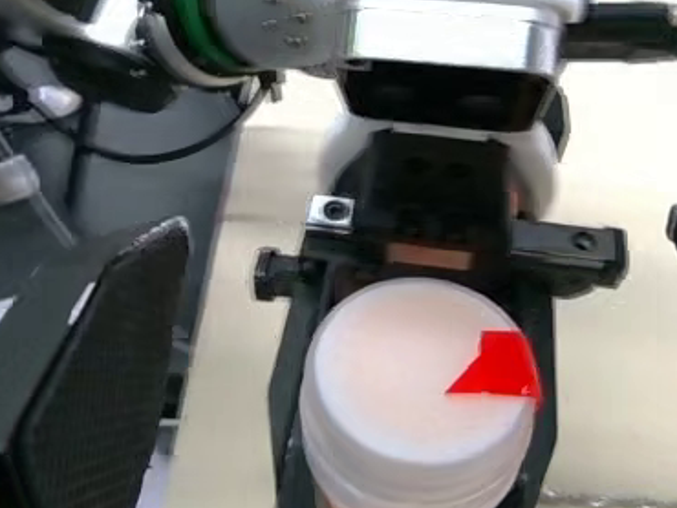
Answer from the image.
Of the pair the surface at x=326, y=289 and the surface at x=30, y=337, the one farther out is the surface at x=326, y=289.
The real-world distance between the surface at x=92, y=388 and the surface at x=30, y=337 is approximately 0.3 in.
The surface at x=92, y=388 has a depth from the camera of 2.8 in.
